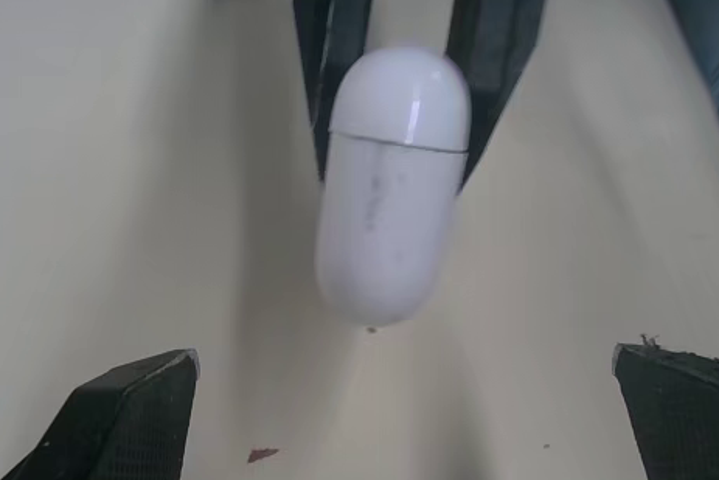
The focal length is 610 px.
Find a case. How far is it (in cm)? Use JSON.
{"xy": [392, 179], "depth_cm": 8.6}
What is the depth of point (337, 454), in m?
0.146
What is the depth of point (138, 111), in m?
0.199
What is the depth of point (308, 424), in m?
0.149
